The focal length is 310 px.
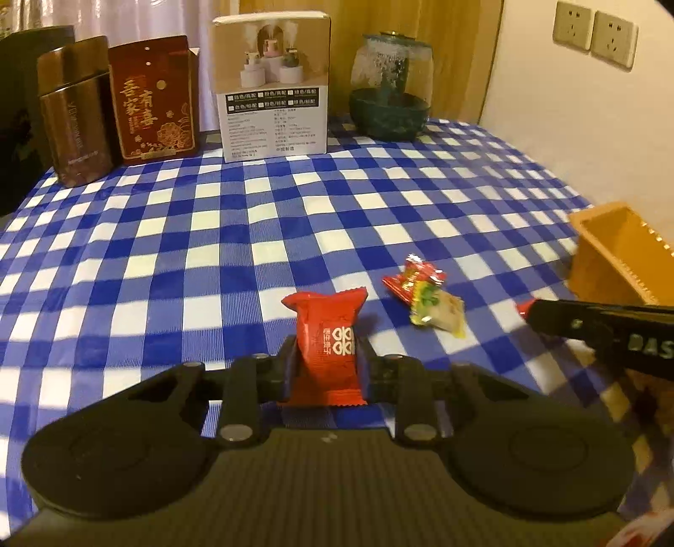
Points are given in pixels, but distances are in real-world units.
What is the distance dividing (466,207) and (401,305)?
0.17 m

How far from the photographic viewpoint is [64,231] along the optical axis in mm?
247

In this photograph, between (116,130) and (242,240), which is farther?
(116,130)

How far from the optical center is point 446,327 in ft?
0.64

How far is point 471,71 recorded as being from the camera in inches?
19.82

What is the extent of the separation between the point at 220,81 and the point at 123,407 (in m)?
0.35

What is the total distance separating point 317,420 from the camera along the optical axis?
0.15 metres

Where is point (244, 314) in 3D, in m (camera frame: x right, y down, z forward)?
(-0.056, 0.033, 0.202)

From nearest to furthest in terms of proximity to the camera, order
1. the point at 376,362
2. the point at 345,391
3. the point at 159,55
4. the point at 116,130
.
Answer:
the point at 376,362 < the point at 345,391 < the point at 159,55 < the point at 116,130

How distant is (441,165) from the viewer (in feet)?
1.31

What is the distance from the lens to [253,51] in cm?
28.1

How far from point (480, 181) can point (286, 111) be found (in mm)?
266

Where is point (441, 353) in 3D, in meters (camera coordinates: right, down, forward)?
(0.073, 0.057, 0.187)

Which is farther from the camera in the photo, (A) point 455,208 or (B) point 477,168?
(B) point 477,168

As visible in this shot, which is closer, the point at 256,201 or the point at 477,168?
the point at 256,201

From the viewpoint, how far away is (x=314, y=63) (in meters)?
0.31

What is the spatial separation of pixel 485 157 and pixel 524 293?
303mm

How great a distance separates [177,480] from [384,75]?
46.2 centimetres

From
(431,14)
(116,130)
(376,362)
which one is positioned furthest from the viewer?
(431,14)

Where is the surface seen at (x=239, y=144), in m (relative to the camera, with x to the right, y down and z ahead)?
(-0.109, -0.150, 0.357)

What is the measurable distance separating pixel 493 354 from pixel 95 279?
12.14 inches

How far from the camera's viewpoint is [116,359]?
0.532 feet

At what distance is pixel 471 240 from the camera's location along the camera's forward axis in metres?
0.28
